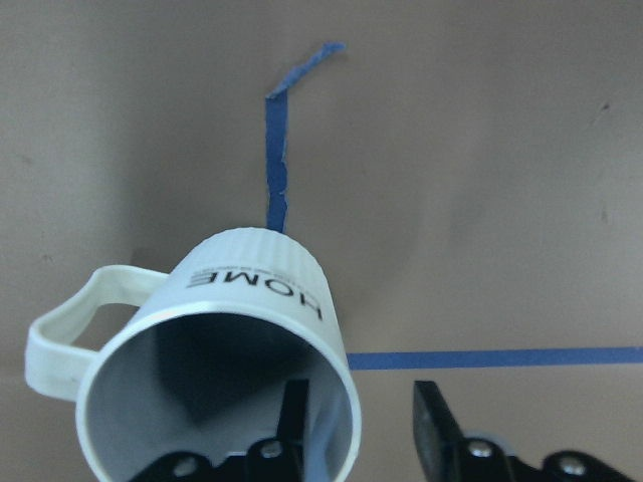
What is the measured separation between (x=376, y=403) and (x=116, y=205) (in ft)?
0.57

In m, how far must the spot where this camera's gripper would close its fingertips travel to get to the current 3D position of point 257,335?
0.09

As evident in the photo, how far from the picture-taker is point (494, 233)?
239 millimetres

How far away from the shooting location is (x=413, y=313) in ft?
0.82

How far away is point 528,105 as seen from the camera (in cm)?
22.3

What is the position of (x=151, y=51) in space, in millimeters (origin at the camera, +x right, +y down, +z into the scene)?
(-76, -84, 204)

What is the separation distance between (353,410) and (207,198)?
124 mm

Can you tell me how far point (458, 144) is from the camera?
22.5 cm

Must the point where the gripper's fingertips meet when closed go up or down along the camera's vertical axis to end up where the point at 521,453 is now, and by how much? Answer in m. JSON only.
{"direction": "down", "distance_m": 0.069}

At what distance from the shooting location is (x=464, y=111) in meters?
0.22

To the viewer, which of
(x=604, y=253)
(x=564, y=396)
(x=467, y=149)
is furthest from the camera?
(x=564, y=396)

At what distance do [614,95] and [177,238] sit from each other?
0.732 feet

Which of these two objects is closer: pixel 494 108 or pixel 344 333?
pixel 494 108

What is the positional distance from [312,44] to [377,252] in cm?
10.3

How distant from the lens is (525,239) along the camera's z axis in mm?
241

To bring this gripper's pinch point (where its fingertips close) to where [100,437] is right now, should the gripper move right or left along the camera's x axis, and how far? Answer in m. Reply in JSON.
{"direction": "left", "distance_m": 0.082}

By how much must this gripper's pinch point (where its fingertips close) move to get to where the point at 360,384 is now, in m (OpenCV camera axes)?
(0.007, 0.021, 0.098)

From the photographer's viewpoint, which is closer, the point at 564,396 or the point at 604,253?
the point at 604,253

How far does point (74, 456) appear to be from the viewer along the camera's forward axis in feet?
0.84

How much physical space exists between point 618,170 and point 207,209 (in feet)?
0.68

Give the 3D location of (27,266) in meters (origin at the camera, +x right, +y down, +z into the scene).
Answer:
(-0.145, 0.012, 0.227)

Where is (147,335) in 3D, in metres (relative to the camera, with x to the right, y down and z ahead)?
(-0.072, 0.038, 0.190)

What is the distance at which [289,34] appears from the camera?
8.12 inches

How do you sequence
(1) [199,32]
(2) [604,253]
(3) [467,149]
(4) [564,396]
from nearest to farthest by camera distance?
(1) [199,32] < (3) [467,149] < (2) [604,253] < (4) [564,396]

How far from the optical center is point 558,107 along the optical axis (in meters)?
0.22

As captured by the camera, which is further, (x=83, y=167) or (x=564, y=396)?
(x=564, y=396)

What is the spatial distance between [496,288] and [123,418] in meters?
0.19
